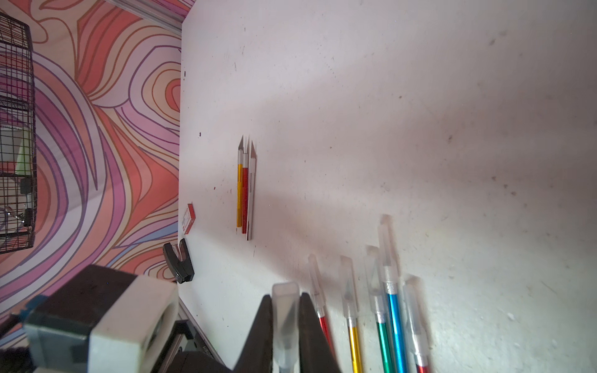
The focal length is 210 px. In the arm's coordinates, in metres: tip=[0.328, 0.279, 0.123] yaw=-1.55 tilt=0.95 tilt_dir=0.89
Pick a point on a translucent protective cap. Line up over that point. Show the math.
Translucent protective cap: pixel (347, 277)
Going straight down, the gripper lands at: (384, 263)
Error right in the image: about -0.038 m
Error up in the image: about -0.020 m
Image right, in the arm's axes = (cos(yaw), sin(yaw)) = (cos(-1.55), sin(-1.55)) = (0.021, -1.000)
Image up, in the arm's axes = (-sin(yaw), cos(yaw)) = (1.000, 0.021)
Move = error right * image right + error up * image up = -0.038 * (0.021, -1.000) + (-0.020) * (1.000, 0.021) = (-0.021, 0.038) m
New position = tip + move = (0.328, 0.279) + (-0.021, 0.038) = (0.307, 0.317) m
Distance to move = sqrt((-0.021)^2 + 0.038^2) = 0.043 m
Lined up to begin with (within 0.02 m)? 0.043 >= 0.02, so no
